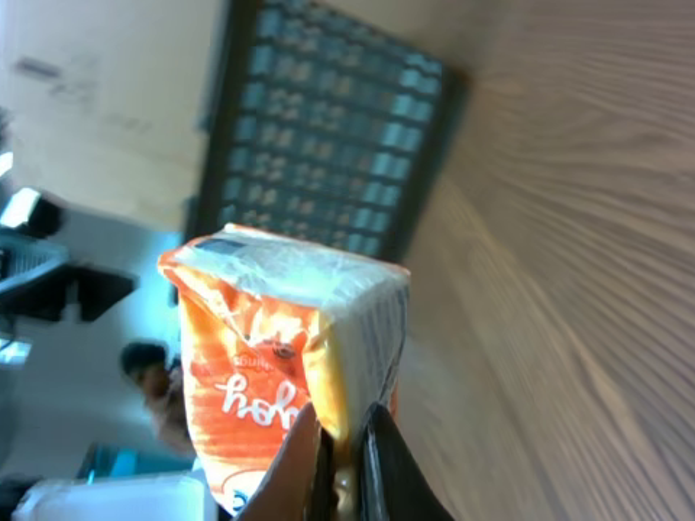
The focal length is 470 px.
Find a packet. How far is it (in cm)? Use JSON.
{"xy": [293, 306], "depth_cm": 8.5}
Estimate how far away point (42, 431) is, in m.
2.726
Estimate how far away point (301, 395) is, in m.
0.098
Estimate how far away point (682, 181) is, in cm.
23.6
